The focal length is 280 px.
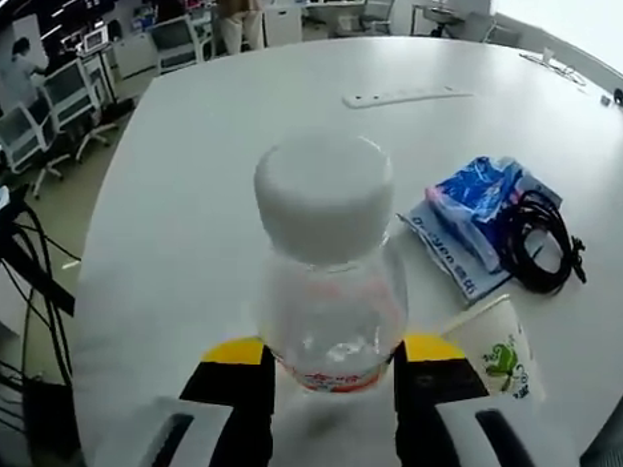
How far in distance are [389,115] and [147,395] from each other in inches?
19.45

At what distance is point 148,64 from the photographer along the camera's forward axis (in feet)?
12.601

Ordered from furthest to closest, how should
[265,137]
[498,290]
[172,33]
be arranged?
1. [172,33]
2. [265,137]
3. [498,290]

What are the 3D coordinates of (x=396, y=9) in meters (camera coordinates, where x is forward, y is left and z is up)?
(2.367, -0.924, 2.563)

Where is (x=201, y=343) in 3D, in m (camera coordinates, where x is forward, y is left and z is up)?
(0.207, 0.091, -0.092)

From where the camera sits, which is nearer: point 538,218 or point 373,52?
point 538,218

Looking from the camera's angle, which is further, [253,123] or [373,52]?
[373,52]

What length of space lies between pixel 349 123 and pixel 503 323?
1.186 feet

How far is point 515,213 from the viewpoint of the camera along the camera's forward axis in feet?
0.747

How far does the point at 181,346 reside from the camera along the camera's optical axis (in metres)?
0.205

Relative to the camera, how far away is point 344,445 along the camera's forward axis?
0.152 m

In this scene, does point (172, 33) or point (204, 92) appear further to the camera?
point (172, 33)

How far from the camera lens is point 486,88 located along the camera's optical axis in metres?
0.530

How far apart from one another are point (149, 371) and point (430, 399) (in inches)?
8.80

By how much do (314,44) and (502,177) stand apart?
82.2 centimetres

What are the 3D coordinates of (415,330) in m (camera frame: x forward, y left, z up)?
(0.202, -0.081, -0.078)

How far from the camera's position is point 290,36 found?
8.180 ft

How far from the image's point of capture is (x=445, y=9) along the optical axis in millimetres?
2107

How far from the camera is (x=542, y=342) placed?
0.560 feet

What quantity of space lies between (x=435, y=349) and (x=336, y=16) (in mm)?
3827

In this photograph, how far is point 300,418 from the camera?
167 mm

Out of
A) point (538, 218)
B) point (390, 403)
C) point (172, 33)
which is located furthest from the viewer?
point (172, 33)

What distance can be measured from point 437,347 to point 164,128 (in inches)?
21.79
